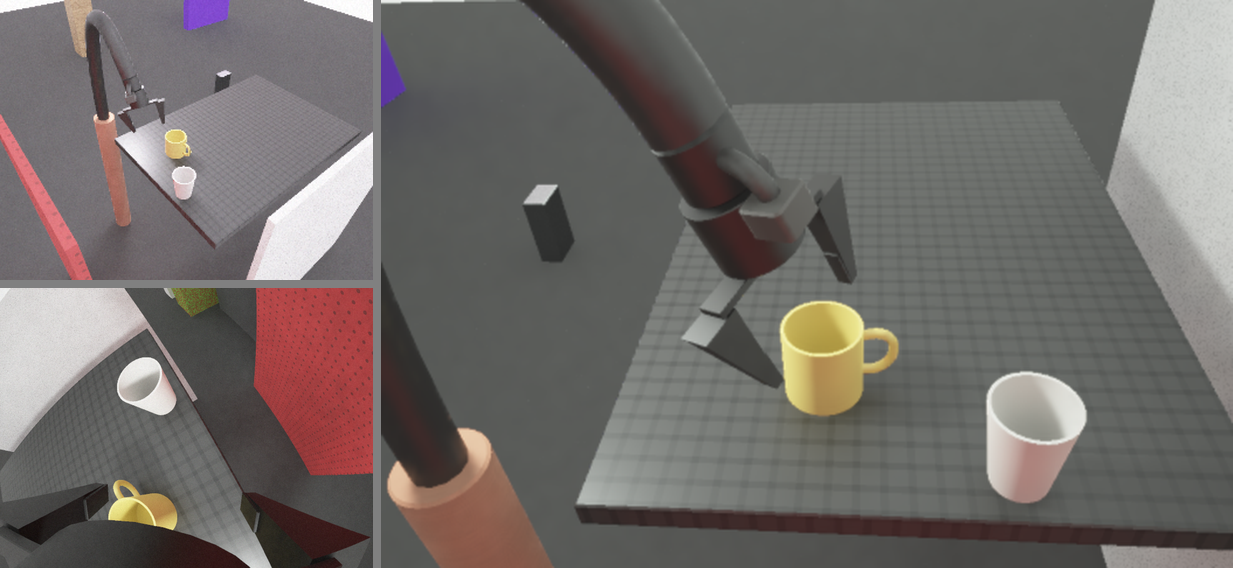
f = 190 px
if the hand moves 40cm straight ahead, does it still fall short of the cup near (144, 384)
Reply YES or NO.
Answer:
NO
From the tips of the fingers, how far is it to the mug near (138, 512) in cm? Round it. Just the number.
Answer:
23
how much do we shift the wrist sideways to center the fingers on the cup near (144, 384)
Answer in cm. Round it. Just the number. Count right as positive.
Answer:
-7
